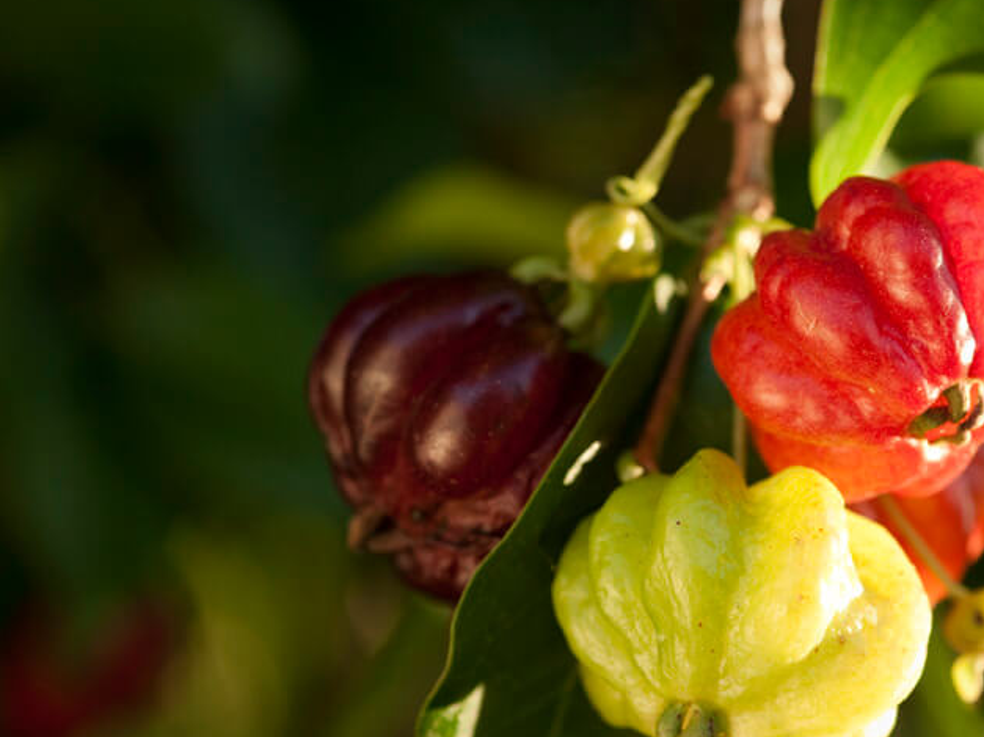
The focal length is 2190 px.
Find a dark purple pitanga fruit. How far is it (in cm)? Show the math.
Pixel: (444, 416)
Edge pixels: (407, 579), (479, 272)
Span in the image = √((479 − 407)² + (579 − 272)²) = 315 px
Actual span ≈ 2.3 cm
Depth = focal length × actual span / span in the image = 2190 × 2.3 / 315 = 16.0 cm
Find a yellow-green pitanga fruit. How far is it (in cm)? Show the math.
Pixel: (744, 620)
Edge pixels: (562, 560), (917, 676)
Span in the image = √((917 − 562)² + (676 − 560)²) = 373 px
Actual span ≈ 2.4 cm
Depth = focal length × actual span / span in the image = 2190 × 2.4 / 373 = 14.1 cm
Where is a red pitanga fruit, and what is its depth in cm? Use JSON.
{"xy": [892, 331], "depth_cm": 14.1}
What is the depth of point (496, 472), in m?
0.154
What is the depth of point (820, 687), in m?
0.137
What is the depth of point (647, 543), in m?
0.141
